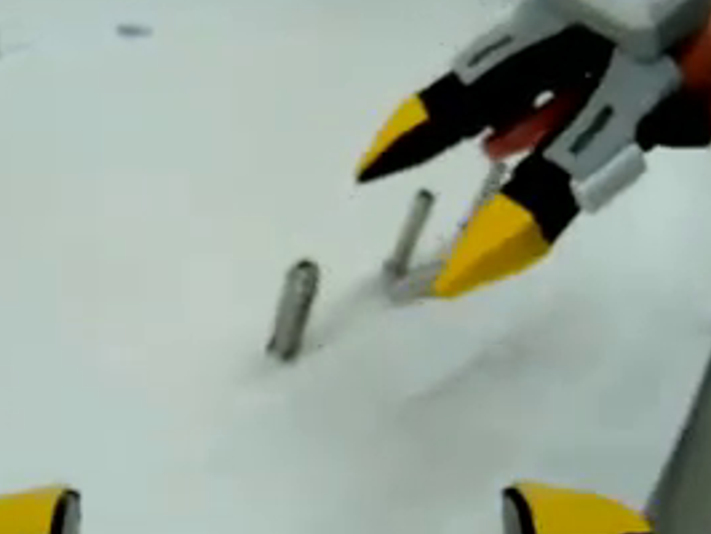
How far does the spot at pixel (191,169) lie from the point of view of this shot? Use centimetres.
37.2 cm.
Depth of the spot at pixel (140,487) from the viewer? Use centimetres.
20.6 cm.
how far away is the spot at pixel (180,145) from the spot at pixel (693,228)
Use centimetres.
53.3 cm.
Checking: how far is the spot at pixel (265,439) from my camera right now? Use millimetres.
242 mm.
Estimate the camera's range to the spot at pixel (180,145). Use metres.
0.389 m.
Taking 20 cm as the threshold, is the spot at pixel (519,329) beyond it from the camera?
Yes.
